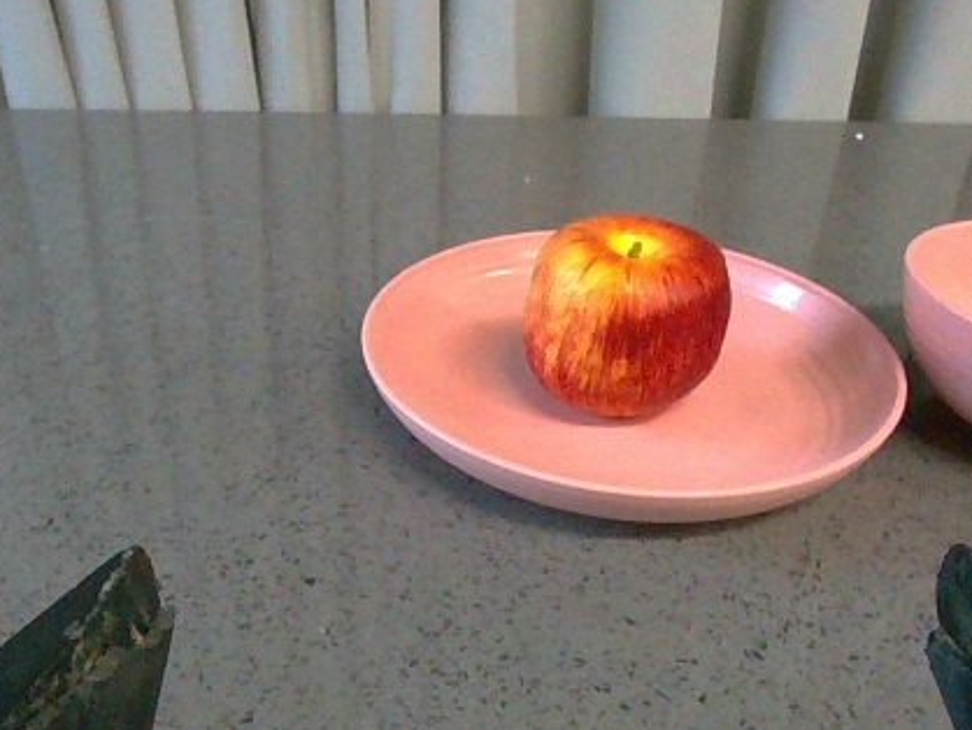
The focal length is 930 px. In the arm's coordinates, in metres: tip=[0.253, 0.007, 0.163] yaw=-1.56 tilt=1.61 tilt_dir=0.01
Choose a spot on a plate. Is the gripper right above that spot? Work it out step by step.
Plate: pixel (452, 366)
Where the gripper would land: below the image
Offset right in the image ≈ -0.003 m
Offset up in the image ≈ 0.237 m
Image right, in the arm's axes = (cos(yaw), sin(yaw)) = (cos(-1.56), sin(-1.56)) = (0.011, -1.000)
Image up, in the arm's axes = (-sin(yaw), cos(yaw)) = (1.000, 0.011)
Move = offset right × image right + offset up × image up = -0.003 × (0.011, -1.000) + 0.237 × (1.000, 0.011) = (0.237, 0.006) m
New position = tip + move = (0.253, 0.007) + (0.237, 0.006) = (0.490, 0.013) m
Distance to move = √(0.237² + 0.006²) = 0.237 m
Lined up (within 0.02 m)? 0.237 ≥ 0.02, so no
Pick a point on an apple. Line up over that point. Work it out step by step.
Apple: pixel (629, 317)
Where the gripper would land: below the image
Offset right in the image ≈ 0.050 m
Offset up in the image ≈ 0.188 m
Image right, in the arm's axes = (cos(yaw), sin(yaw)) = (cos(-1.56), sin(-1.56)) = (0.011, -1.000)
Image up, in the arm's axes = (-sin(yaw), cos(yaw)) = (1.000, 0.011)
Move = offset right × image right + offset up × image up = 0.050 × (0.011, -1.000) + 0.188 × (1.000, 0.011) = (0.189, -0.048) m
New position = tip + move = (0.253, 0.007) + (0.189, -0.048) = (0.442, -0.041) m
Distance to move = √(0.189² + (-0.048)²) = 0.195 m
Lined up before the move (within 0.02 m)? 0.195 ≥ 0.02, so no
